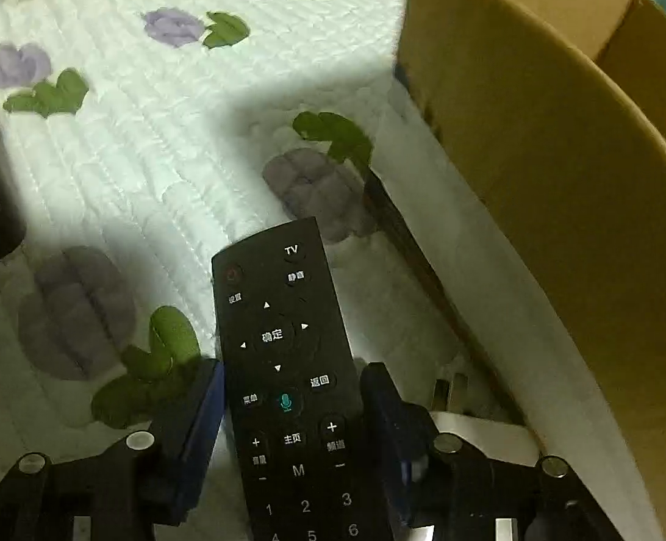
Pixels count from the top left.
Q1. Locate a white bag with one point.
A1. I can't tell, because I don't see any white bag.

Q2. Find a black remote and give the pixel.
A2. (303, 431)

